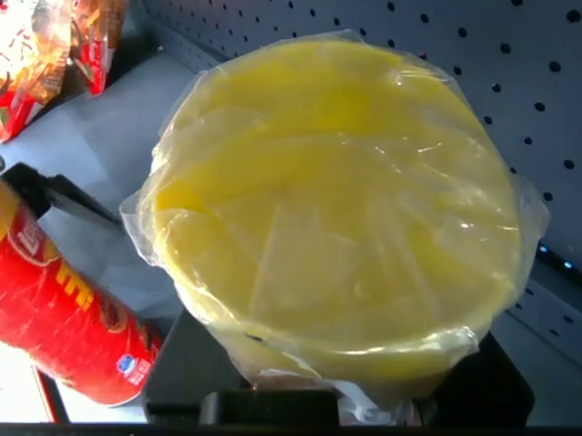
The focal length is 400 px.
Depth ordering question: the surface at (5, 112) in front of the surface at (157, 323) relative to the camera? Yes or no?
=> No
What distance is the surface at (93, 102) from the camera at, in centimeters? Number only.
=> 52.8
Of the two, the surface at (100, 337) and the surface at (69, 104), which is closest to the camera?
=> surface at (100, 337)
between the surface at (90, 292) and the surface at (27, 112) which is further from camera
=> surface at (27, 112)
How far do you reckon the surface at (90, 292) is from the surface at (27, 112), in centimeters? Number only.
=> 41.2
